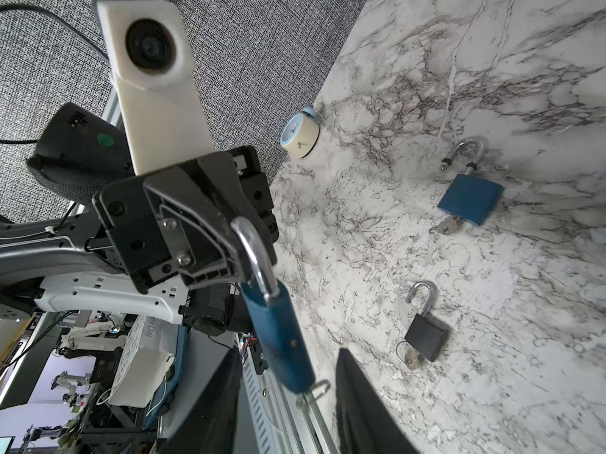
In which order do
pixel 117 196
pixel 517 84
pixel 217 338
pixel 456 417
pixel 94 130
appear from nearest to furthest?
pixel 117 196 < pixel 94 130 < pixel 456 417 < pixel 517 84 < pixel 217 338

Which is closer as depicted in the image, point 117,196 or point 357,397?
point 357,397

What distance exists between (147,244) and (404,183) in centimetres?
30.5

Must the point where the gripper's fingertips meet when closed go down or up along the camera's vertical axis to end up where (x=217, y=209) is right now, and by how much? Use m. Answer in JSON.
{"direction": "up", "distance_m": 0.054}

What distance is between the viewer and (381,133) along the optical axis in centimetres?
40.7

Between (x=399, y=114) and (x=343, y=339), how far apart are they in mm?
318

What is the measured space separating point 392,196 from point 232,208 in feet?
0.936

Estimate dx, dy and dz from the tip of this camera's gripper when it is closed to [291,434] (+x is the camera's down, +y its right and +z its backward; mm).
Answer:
(212, -10, -252)

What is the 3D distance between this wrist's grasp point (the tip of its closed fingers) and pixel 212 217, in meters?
0.060

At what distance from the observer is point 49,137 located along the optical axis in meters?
0.169

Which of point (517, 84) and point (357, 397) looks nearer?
point (357, 397)

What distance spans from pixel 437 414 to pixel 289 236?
13.90 inches

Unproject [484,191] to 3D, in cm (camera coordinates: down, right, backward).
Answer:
(-3.2, 17.0, -24.7)

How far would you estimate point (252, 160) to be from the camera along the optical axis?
0.589 ft

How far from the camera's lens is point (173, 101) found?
0.135 m

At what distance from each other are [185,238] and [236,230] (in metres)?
0.063

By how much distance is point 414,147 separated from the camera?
0.348 meters

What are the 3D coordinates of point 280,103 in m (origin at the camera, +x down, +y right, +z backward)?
(-0.320, -0.063, -0.685)

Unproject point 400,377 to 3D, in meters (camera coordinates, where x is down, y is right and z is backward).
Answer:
(0.141, 0.098, -0.266)

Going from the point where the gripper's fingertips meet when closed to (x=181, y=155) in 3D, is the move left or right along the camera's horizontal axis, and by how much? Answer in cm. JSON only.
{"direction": "left", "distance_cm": 6.8}

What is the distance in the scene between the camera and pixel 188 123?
5.72 inches

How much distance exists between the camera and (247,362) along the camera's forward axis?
48.6 centimetres

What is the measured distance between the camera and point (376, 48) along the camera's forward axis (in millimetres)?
499

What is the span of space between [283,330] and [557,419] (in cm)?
21.5

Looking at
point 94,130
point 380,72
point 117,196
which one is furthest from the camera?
point 380,72

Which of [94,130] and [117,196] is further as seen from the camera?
[94,130]

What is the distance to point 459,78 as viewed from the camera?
32.7 centimetres
